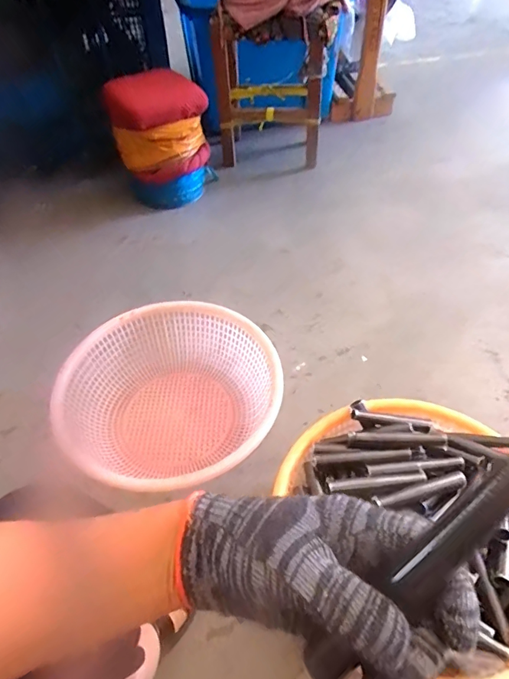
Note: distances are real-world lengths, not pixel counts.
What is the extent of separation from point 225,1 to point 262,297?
834 mm

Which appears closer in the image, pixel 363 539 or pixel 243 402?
pixel 363 539

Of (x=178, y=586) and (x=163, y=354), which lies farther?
(x=163, y=354)

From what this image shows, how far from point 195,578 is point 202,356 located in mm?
766

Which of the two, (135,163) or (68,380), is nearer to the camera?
(68,380)

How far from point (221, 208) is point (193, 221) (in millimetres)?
94

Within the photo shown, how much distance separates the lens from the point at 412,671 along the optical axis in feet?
0.630

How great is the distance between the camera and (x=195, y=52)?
68.12 inches

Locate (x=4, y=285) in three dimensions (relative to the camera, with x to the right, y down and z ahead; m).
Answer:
(-0.647, -0.140, 1.176)

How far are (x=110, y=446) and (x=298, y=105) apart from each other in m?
1.257

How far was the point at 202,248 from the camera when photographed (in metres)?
1.258

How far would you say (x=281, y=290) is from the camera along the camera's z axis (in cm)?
115.2

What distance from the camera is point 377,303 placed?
1086 millimetres

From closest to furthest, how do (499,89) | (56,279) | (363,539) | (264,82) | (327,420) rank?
(363,539) < (327,420) < (56,279) < (264,82) < (499,89)

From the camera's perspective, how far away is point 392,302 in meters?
1.086

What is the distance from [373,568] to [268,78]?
1.656 meters

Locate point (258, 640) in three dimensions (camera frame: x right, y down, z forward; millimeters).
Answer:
(6, 439, 661)

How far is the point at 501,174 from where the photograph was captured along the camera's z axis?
1.500m

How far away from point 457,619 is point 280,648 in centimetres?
56.1

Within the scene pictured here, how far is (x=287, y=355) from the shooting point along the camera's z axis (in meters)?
1.006

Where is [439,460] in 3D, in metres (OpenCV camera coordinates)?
(0.281, 0.184, 0.691)

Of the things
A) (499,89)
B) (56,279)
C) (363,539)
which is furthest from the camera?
(499,89)

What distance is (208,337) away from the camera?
0.985 metres
